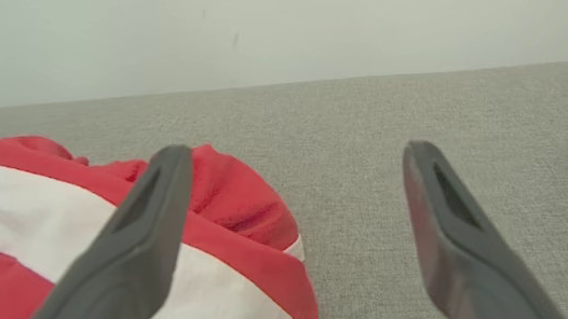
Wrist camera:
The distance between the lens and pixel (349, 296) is 249 mm.
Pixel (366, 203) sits 303 mm from the camera.
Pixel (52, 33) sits 664 mm from the camera.
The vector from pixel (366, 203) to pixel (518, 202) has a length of 85 mm.
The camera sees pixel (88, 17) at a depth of 649 mm.
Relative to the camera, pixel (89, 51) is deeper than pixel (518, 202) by 383 mm.
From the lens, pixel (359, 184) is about 319 mm away.
